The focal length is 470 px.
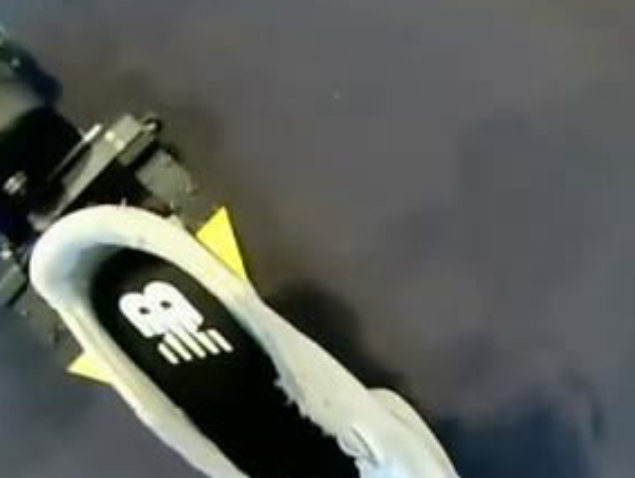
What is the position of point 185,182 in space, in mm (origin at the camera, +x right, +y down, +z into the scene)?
(-68, -31, 240)

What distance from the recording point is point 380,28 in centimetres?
31.7

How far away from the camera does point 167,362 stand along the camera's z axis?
0.24 meters

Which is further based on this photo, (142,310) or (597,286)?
(597,286)

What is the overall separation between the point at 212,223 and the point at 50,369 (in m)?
0.15

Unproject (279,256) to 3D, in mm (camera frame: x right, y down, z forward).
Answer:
(-23, 11, 287)

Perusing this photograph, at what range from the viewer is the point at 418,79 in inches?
12.36

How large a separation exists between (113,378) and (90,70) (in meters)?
0.22

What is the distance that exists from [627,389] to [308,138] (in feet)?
0.99

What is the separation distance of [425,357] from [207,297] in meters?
0.14

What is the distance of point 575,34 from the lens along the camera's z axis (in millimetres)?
340

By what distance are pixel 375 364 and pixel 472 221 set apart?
114 mm

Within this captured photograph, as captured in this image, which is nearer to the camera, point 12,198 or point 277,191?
point 12,198

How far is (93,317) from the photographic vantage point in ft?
0.68

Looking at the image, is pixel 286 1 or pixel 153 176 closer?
pixel 153 176

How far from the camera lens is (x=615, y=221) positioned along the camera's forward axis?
31.9 cm

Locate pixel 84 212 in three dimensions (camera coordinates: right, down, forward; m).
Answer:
(-0.089, -0.014, 0.167)

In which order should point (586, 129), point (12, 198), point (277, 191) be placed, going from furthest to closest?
point (586, 129) → point (277, 191) → point (12, 198)

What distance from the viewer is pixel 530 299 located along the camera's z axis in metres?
0.30

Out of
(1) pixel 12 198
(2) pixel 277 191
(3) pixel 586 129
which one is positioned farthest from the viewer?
(3) pixel 586 129

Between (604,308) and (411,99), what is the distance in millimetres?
205

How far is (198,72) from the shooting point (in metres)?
0.30

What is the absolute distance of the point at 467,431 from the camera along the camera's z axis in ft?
0.93
